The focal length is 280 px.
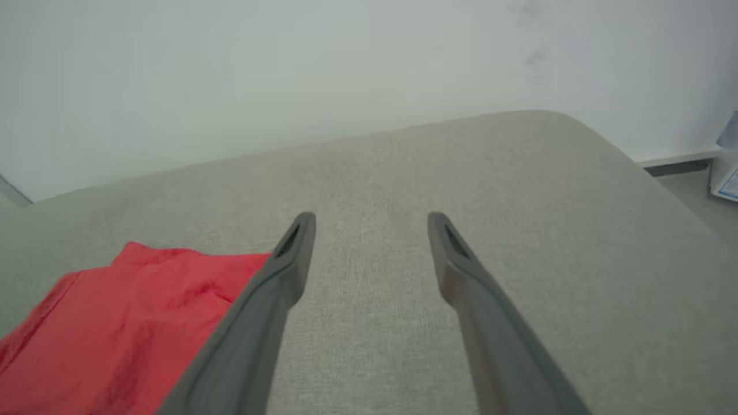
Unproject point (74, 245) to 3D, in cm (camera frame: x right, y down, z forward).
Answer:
(-39.7, 5.8, 36.4)

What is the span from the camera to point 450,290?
0.272 ft

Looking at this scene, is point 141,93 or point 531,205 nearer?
point 531,205

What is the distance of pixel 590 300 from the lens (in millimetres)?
206

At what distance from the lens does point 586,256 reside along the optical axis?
0.231 meters

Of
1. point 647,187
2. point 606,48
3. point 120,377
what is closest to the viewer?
point 120,377

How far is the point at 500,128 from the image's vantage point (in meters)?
0.405

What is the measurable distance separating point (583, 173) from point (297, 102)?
52.3 cm

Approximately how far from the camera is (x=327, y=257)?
270 millimetres

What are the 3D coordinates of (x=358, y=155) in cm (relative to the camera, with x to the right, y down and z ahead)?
(-1.3, -6.9, 40.7)

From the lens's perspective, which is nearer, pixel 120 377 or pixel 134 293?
pixel 120 377

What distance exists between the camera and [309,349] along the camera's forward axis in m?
0.212

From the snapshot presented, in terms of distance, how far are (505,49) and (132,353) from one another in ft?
2.269

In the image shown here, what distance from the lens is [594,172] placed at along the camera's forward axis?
0.309 metres

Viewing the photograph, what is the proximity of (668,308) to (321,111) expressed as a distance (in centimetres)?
59.8

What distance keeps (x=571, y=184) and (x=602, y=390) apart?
20.3 cm

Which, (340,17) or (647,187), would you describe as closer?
(647,187)

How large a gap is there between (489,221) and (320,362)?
195mm

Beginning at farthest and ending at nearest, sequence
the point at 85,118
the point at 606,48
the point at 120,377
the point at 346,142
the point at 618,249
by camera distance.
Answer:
the point at 85,118, the point at 606,48, the point at 346,142, the point at 618,249, the point at 120,377

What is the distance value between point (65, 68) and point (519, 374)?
891 millimetres

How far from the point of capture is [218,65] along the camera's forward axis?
55.5cm

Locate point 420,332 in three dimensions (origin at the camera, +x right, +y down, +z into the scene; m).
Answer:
(0.040, 0.096, 0.209)

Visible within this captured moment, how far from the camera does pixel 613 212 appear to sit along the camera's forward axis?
26.0 centimetres
